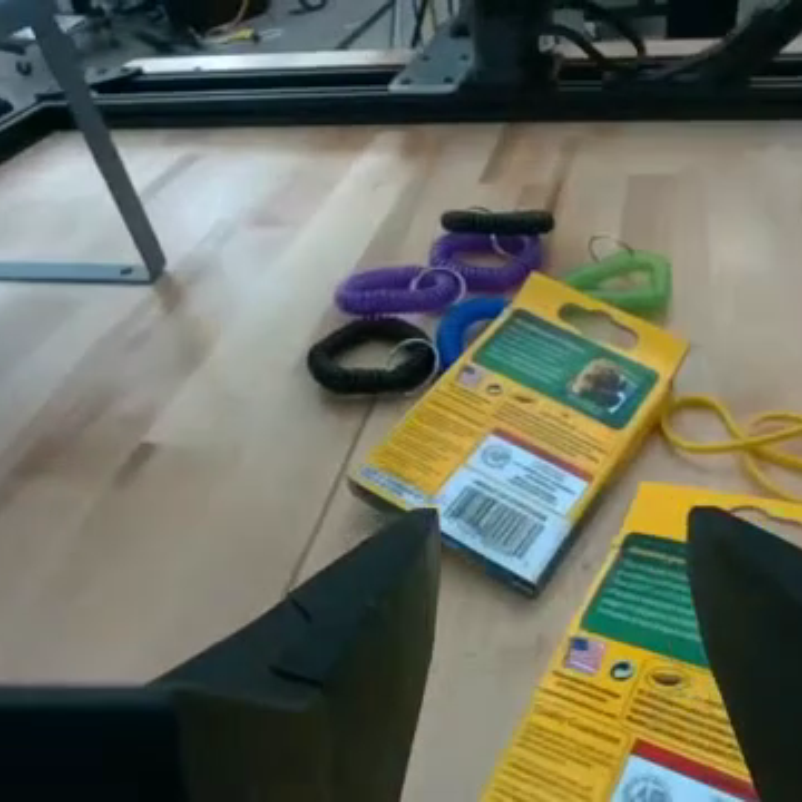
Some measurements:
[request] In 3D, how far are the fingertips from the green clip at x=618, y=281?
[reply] roughly 23.6 cm
